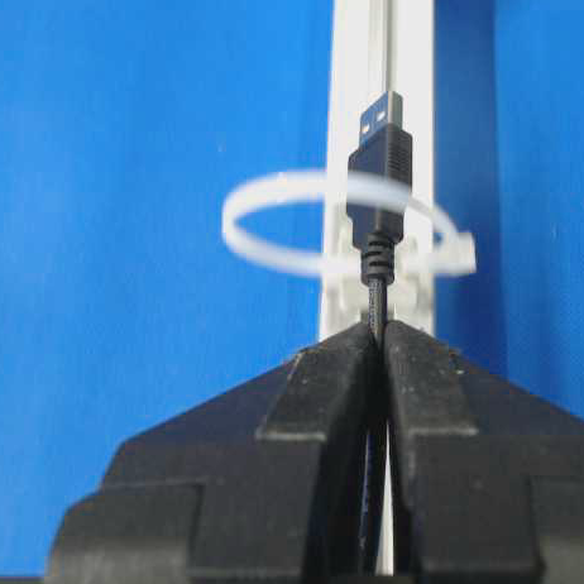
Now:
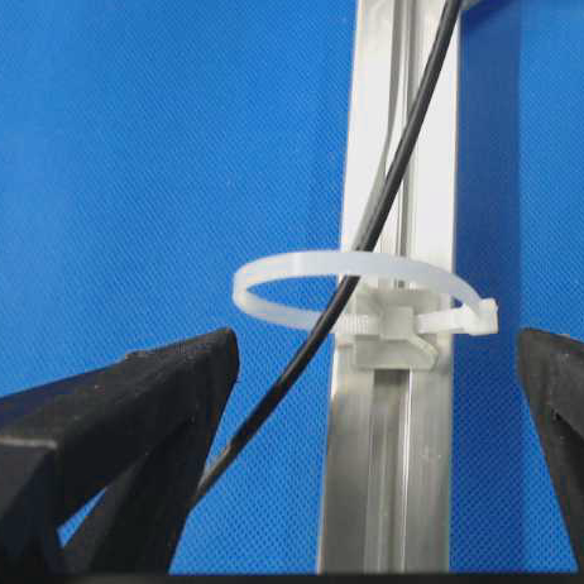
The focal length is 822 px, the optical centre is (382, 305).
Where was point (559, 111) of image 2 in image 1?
[534, 76]
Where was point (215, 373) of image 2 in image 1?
on the gripper
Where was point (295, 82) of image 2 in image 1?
[281, 55]
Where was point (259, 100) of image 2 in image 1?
[248, 73]
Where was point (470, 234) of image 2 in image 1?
[452, 191]
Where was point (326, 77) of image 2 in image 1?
[311, 50]
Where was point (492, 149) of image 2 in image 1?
[471, 112]
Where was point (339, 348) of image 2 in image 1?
[327, 294]
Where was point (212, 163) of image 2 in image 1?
[204, 132]
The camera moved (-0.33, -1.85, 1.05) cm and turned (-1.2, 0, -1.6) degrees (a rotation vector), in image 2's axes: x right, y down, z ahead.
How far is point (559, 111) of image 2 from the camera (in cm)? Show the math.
Same point in image 1: (534, 76)
Lens distortion: small
With the camera's turn undone = (534, 76) rotated by (1.2, 0, 1.6) degrees = (542, 62)
Parallax in y = 62 − 111 = -49 px
Pixels from centre = 62 − 305 = -243 px
Depth = (focal length × move down − pixels from centre × move ahead) ÷ parallax = (822 × (-1.85) − (-243) × 1.05) ÷ (-49) = (-1520.7 − (-255.15)) ÷ (-49) = -1265.55 ÷ (-49) = 25.8 cm
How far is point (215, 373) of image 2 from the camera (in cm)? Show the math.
Same point in image 1: it moves with the camera, so can't triangulate
Estimated depth ≈ 14.8 cm
